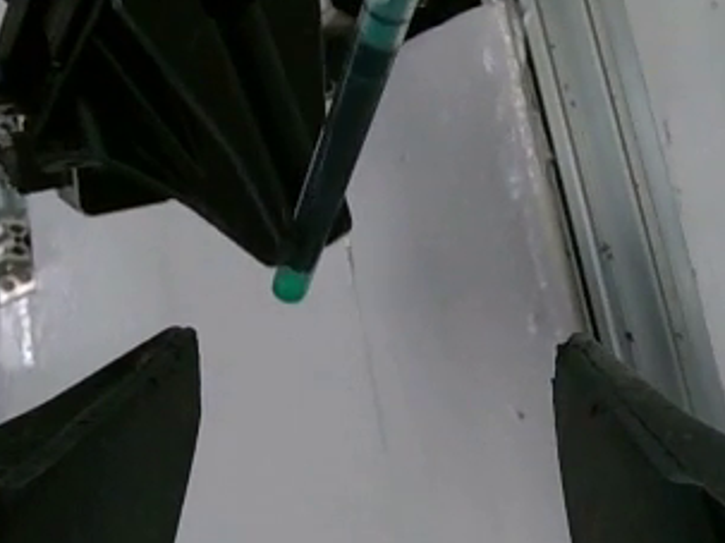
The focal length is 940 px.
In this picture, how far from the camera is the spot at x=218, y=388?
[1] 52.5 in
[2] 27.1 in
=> [2]
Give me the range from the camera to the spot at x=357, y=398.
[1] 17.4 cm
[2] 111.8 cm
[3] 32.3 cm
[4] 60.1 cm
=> [4]
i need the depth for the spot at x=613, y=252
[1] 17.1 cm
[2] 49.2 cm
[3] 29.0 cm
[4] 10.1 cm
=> [2]
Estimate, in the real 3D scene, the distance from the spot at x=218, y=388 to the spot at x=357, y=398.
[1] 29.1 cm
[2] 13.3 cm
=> [2]
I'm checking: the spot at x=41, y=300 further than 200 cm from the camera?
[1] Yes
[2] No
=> [2]
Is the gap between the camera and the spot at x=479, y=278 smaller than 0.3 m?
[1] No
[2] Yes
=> [1]
